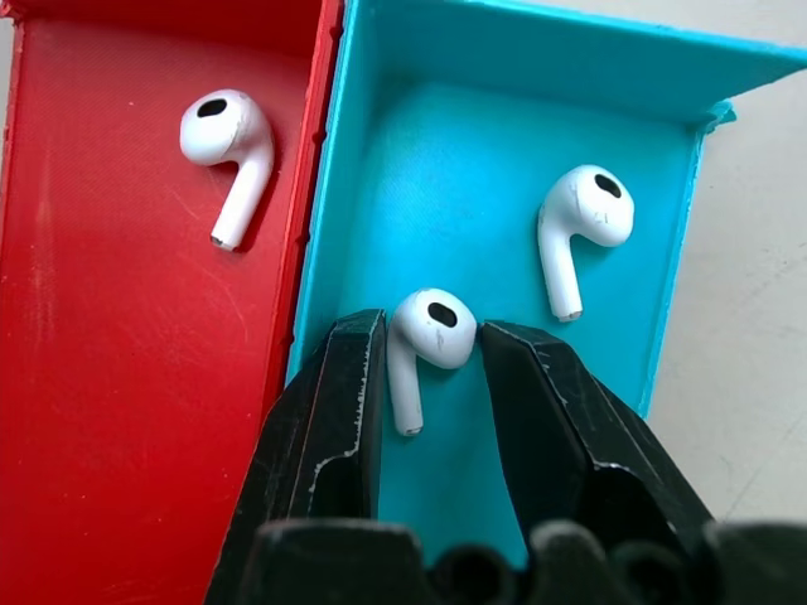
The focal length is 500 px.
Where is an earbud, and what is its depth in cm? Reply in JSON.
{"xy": [423, 347], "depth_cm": 10.1}
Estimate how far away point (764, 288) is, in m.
0.111
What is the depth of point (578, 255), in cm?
10.8
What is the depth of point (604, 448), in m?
0.062
